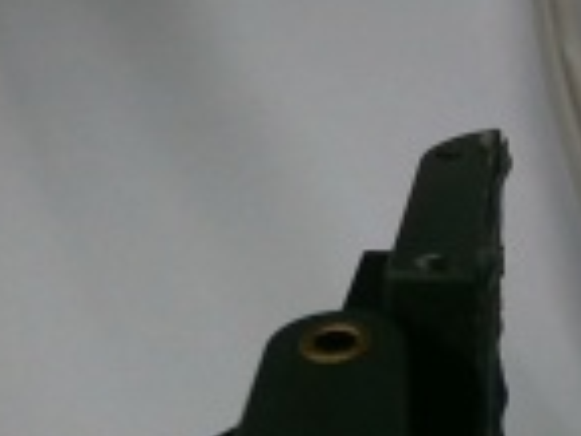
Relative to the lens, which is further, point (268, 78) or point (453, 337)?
point (268, 78)

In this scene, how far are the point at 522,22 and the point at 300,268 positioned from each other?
78 millimetres

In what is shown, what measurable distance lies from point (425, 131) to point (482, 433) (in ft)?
0.408

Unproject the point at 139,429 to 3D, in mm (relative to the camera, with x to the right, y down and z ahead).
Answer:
(-27, 40, 183)

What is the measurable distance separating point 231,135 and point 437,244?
13.6cm

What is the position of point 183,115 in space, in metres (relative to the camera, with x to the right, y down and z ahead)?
(-0.024, -0.025, 0.220)

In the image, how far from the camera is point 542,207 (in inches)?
6.91

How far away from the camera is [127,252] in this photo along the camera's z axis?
205mm

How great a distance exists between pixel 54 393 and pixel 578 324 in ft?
0.341

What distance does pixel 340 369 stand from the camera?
0.231 ft

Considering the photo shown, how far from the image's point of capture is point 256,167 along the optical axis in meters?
0.204

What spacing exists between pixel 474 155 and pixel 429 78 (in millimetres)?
106

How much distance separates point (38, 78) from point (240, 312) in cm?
9.3

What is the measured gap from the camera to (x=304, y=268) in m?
0.188

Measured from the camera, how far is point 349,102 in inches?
8.08

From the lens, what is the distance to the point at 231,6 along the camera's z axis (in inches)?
9.19

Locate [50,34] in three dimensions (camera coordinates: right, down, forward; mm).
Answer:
(-61, -49, 249)

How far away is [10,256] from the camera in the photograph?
214 millimetres

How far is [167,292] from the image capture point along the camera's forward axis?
196 millimetres
